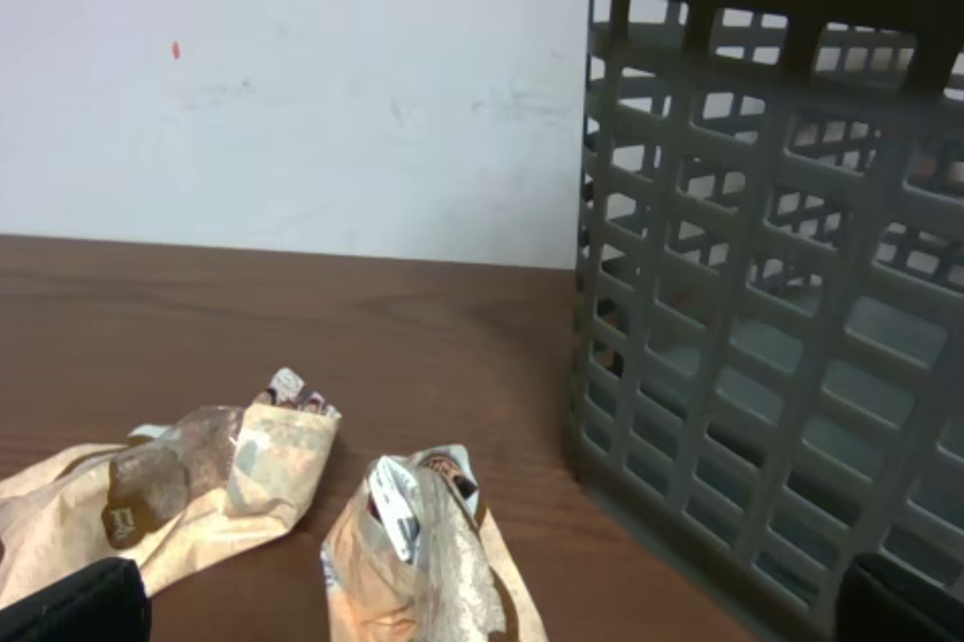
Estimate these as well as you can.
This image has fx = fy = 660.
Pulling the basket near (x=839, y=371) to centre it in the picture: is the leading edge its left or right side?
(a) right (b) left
b
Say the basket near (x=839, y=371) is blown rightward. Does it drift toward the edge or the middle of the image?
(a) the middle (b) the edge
b
